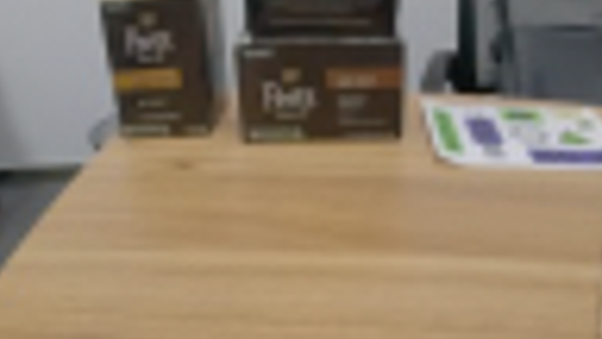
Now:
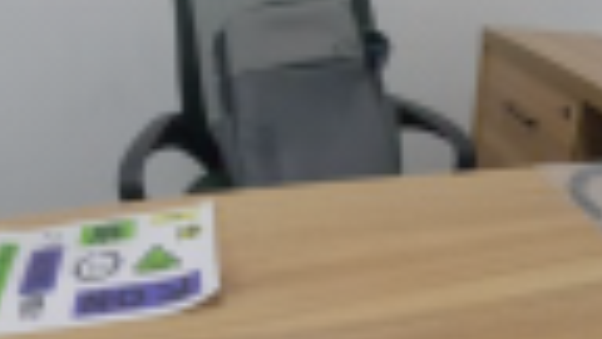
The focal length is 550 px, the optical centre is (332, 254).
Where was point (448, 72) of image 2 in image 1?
out of view
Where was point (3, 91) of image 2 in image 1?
hidden
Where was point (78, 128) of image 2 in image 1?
hidden
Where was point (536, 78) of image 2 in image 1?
out of view
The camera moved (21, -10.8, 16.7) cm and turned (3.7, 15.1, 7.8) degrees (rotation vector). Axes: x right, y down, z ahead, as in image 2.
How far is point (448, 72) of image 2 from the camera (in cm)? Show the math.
Match in image 1: out of view, so can't triangulate
Depth by eye ≈ 162.2 cm
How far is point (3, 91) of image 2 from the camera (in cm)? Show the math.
Match in image 1: hidden, so can't triangulate
Depth by eye ≈ 132.3 cm
